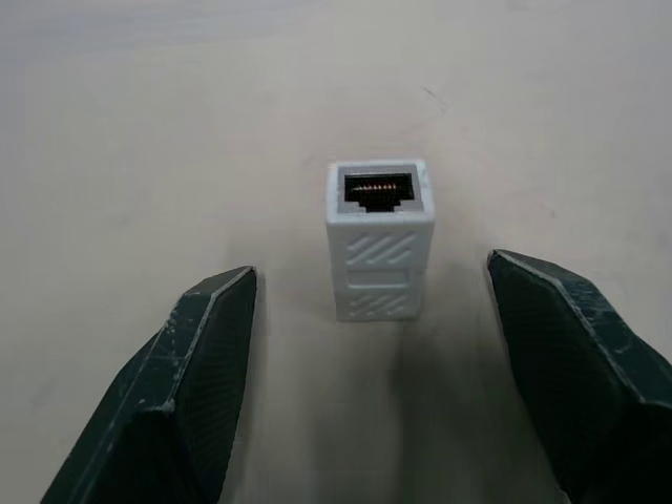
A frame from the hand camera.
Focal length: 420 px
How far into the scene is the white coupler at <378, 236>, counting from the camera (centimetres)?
8.1 centimetres

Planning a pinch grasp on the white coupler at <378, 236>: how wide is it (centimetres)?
2.0 centimetres

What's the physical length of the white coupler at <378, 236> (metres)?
0.036 metres

